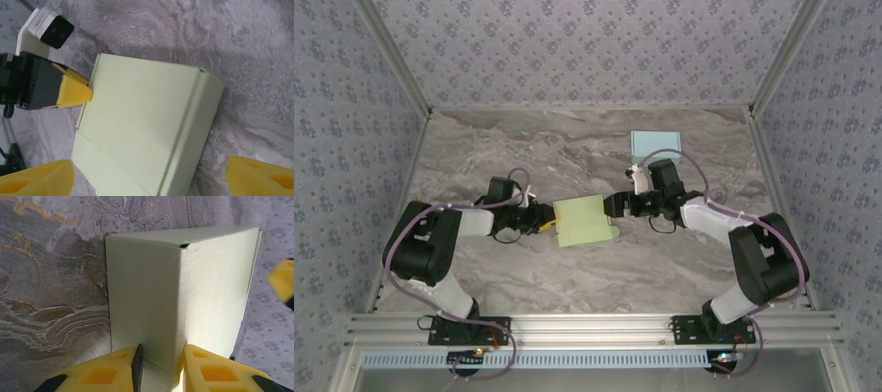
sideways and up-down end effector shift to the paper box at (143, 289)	0.01 m left / 0.04 m up
